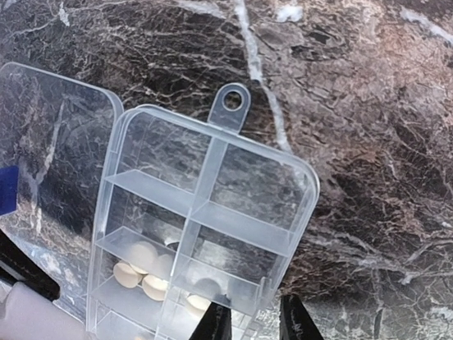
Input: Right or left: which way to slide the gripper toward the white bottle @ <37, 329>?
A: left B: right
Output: A
